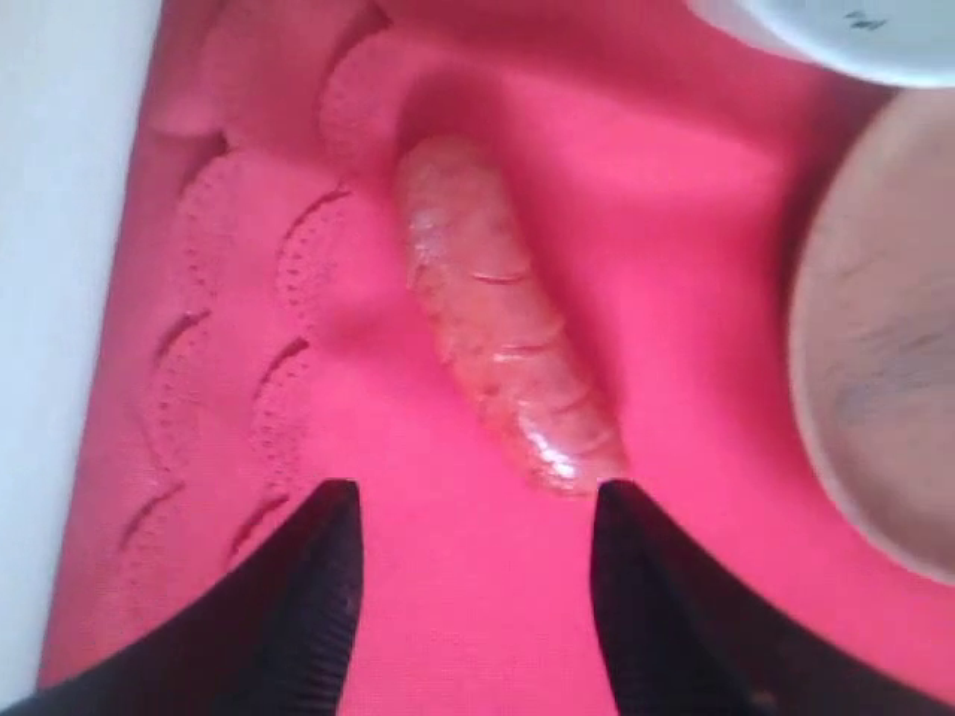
> Could you estimate how far the reddish sausage is from the camera? [centimeters] A rough figure will do. Say it as you would aloud.
Sixteen centimetres
> The reddish sausage, length end to end? [centimeters] A rough figure will do. Say it as you would aloud.
Nine centimetres
> Verify: width of the reddish sausage > 1 centimetre? Write 1 for yes and 0 for no.
1
